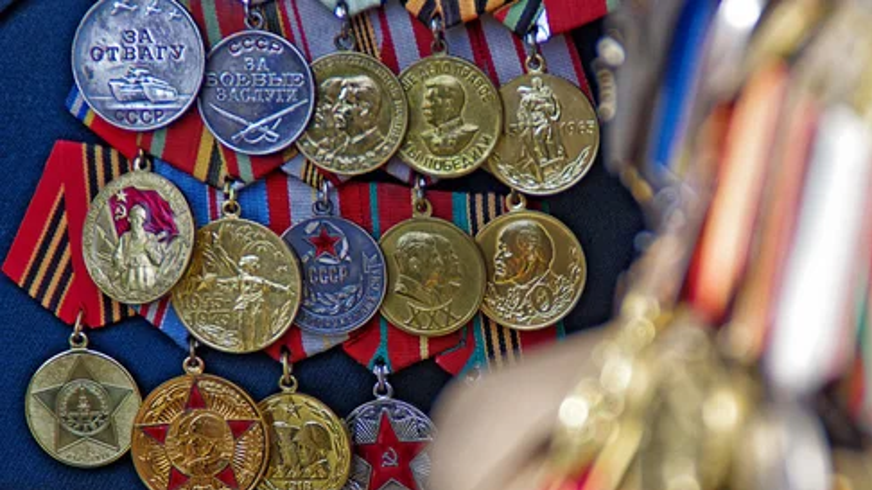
| d(the medal with soldier relief seen at (239, 284), the silver medal seen at (390, 455)) | 7 cm. |
| 3D distance between the spot at (571, 262) and the spot at (381, 175) | 6 cm. |
| range to the medal with soldier relief seen at (239, 284) | 52 cm. |
| camera depth of the spot at (381, 175) | 53 cm. |
